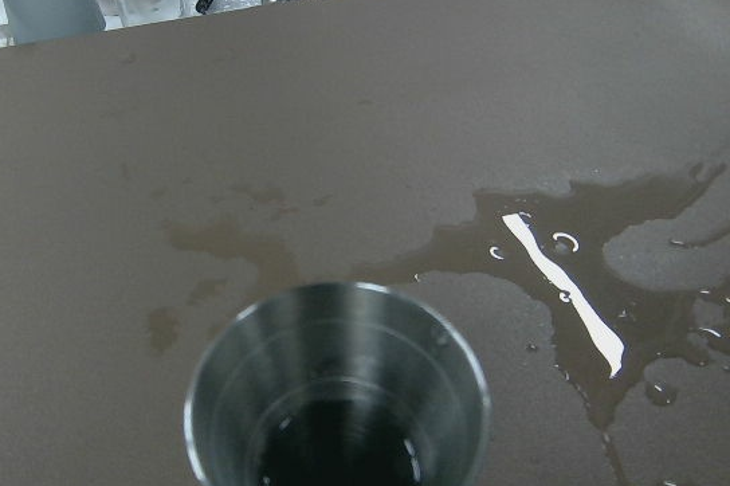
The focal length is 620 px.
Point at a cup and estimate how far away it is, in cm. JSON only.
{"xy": [337, 403], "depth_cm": 12.9}
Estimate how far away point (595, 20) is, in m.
0.427
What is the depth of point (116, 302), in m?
0.267
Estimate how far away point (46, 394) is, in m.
0.236
